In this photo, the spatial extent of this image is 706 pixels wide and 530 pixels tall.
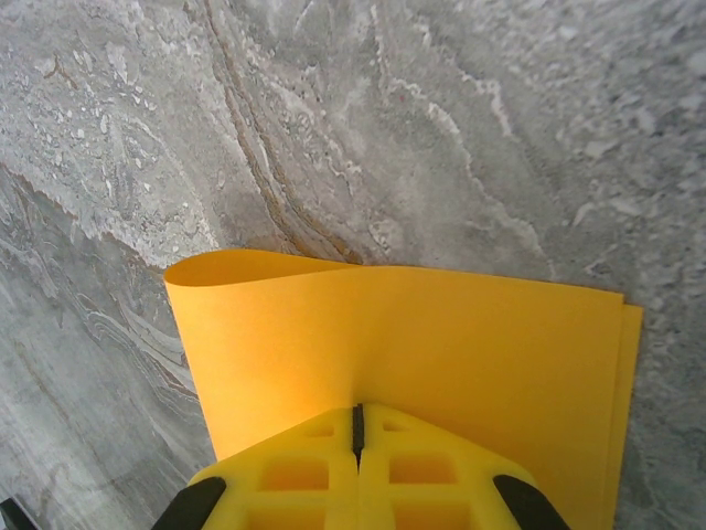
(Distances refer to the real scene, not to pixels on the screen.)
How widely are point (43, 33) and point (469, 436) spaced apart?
163 millimetres

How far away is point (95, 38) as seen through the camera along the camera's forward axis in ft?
0.375

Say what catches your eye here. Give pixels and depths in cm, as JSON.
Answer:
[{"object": "sheet", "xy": [441, 331], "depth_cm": 7.8}]

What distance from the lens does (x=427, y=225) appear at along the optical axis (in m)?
0.073

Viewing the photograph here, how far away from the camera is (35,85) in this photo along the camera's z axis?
14.2cm

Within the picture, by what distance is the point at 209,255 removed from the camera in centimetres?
10.1

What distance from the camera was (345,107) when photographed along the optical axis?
0.248 ft

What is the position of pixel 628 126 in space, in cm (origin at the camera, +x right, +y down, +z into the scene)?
(3.4, -1.7, 5.3)

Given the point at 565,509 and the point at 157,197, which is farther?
the point at 157,197

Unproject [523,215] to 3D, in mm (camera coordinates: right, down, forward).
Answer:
(25, -7, 63)

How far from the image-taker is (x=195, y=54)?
9.4 centimetres

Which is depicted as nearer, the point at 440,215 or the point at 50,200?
the point at 440,215

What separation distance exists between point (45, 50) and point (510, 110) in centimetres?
14.5

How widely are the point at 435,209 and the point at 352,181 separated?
0.056 ft

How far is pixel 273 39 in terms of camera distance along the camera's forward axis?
81 mm

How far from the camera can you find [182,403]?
14.6 cm

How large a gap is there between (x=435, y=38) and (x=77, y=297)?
17.3 centimetres

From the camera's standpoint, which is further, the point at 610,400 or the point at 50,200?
the point at 50,200
